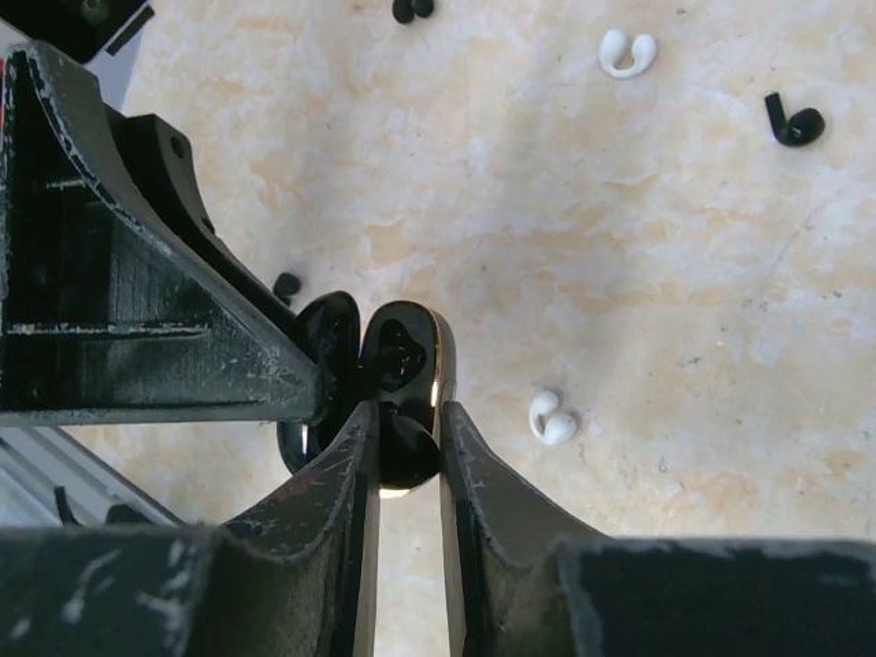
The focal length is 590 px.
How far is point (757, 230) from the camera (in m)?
0.273
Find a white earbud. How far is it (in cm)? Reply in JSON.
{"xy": [612, 44], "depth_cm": 30.1}
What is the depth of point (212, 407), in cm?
14.7
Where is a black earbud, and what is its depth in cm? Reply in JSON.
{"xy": [798, 130], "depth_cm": 25.8}
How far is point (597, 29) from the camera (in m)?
0.319
